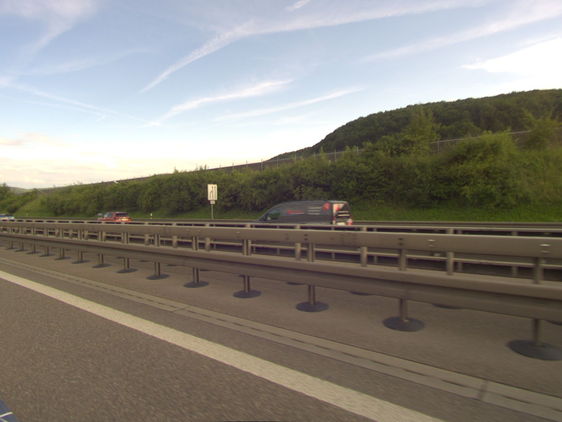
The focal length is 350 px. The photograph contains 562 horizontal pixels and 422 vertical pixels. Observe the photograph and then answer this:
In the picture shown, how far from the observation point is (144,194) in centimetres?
4864

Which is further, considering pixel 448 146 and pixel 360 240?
pixel 448 146

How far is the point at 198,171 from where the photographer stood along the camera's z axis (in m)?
47.7

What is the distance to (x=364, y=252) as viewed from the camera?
622 cm

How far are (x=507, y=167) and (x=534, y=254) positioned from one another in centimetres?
2538

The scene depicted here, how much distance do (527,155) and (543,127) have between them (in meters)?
4.14

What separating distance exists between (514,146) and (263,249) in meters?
26.5

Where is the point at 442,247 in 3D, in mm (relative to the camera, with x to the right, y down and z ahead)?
(1795, 393, 4067)

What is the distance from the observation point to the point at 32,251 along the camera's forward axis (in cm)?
1345

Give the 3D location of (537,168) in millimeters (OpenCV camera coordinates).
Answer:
(18456, -2972, 26822)

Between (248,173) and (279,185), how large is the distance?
23.0ft

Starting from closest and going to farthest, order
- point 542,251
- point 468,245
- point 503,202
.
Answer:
point 542,251 < point 468,245 < point 503,202

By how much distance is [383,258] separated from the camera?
617cm

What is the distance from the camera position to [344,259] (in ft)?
21.3

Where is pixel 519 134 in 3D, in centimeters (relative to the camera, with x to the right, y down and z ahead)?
(1991, -623, 3098)

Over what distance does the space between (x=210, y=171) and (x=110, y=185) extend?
91.5ft

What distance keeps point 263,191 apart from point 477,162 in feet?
65.1

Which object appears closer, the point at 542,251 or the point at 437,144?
the point at 542,251

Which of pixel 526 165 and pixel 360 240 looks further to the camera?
pixel 526 165

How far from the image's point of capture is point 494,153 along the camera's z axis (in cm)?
2586

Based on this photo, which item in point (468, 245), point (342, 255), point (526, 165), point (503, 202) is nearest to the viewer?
point (468, 245)

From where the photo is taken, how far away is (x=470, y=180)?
25350mm

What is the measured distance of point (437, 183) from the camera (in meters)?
27.2
